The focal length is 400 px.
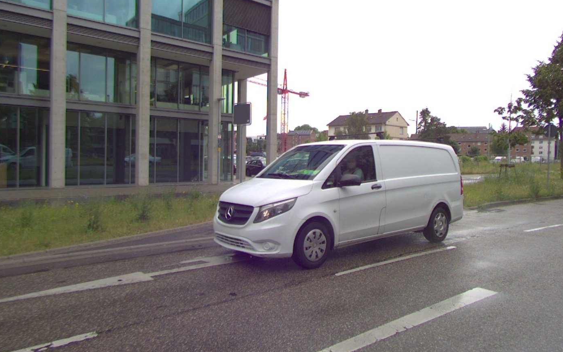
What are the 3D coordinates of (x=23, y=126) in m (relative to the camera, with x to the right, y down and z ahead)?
(-11.67, -2.17, 18.22)

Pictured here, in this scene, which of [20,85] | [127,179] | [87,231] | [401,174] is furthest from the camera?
[127,179]

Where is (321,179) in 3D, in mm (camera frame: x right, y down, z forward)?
(596, 53, 5994)

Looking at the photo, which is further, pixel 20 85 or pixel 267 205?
pixel 20 85

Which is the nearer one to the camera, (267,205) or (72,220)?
(267,205)

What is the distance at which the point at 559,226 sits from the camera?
9.44m

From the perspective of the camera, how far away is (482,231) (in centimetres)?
852

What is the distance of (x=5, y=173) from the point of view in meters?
17.9

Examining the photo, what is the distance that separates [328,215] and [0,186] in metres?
19.0

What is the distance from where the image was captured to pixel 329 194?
5915mm

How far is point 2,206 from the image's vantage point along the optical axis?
429 inches

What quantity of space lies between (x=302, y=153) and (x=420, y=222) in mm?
2441

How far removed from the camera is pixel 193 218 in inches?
372

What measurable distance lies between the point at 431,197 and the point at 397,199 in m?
1.03

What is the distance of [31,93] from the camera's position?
18487 mm

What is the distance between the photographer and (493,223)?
9.43m

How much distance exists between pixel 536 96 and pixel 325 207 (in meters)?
28.2

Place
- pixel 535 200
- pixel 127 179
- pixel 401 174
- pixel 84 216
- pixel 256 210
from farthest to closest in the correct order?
pixel 127 179 → pixel 535 200 → pixel 84 216 → pixel 401 174 → pixel 256 210

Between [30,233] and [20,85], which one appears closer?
[30,233]

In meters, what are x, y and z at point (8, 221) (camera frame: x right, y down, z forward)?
(-5.67, 0.90, 8.44)

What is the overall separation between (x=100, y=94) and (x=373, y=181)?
18041 millimetres

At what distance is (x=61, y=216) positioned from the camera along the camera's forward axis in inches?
361

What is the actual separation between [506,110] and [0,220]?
22.4 meters
